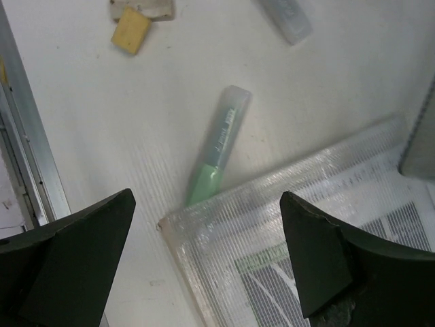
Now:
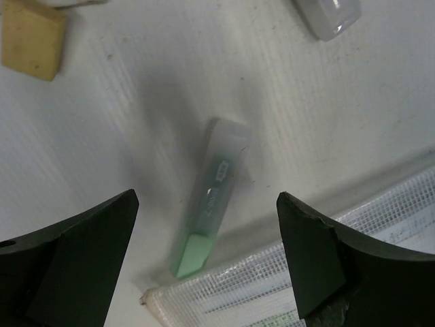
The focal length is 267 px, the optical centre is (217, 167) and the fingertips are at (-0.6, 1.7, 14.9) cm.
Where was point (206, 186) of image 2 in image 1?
[218, 126]
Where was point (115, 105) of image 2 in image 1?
[167, 76]
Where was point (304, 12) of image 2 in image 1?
[282, 29]
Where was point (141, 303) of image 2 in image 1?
[157, 228]
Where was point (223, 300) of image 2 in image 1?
[223, 228]
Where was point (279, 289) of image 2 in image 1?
[271, 220]
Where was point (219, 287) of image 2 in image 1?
[220, 215]
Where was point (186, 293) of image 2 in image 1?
[193, 220]
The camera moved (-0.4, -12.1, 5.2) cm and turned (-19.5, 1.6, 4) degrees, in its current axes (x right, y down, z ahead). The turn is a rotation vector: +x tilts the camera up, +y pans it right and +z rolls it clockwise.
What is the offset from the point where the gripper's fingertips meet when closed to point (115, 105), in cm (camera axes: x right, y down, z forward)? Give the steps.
Match in image 1: (167, 76)
Lens distortion: small
With the camera's turn undone = (167, 76) rotated by (19.5, -1.6, -4) degrees = (137, -40)
Shift in y = -40 − 105 = -145 px
Pixels from centre = -40 − 167 = -207 px
Depth = (focal length × move down − pixels from centre × move ahead) ÷ shift = (267 × (-12.1) − (-207) × 5.2) ÷ (-145) = (-3230.7 − (-1076.4)) ÷ (-145) = -2154.3 ÷ (-145) = 14.9 cm
Right of the camera = (x − centre x) × depth ÷ focal length = (115 − 217) × 14.9 ÷ 267 = -5.7 cm
Down from the camera = (y − centre y) × depth ÷ focal length = (105 − 167) × 14.9 ÷ 267 = -3.5 cm
From the fingertips = (right, down, depth) − fingertips = (-5.7, -3.5, 14.9) − (-0.6, 1.7, 14.9) = (-5.1, -5.2, 0.0) cm
If I closed now, would that point be between the fingertips? no
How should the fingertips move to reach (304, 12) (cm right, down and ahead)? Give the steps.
Match in image 1: (282, 29)
Lens distortion: small
With the camera's turn undone = (282, 29) rotated by (19.5, -1.6, -4) degrees = (276, -122)
Shift in y = -122 − 12 = -134 px
Pixels from centre = -122 − 167 = -289 px
Depth = (focal length × move down − pixels from centre × move ahead) ÷ shift = (267 × (-12.1) − (-289) × 5.2) ÷ (-134) = (-3230.7 − (-1502.8)) ÷ (-134) = -1727.9 ÷ (-134) = 12.9 cm
Right of the camera = (x − centre x) × depth ÷ focal length = (304 − 217) × 12.9 ÷ 267 = 4.2 cm
Down from the camera = (y − centre y) × depth ÷ focal length = (12 − 167) × 12.9 ÷ 267 = -7.5 cm
From the fingertips = (right, down, depth) − fingertips = (4.2, -7.5, 12.9) − (-0.6, 1.7, 14.9) = (4.8, -9.2, -2.0) cm
If I closed now, would that point be between the fingertips? no
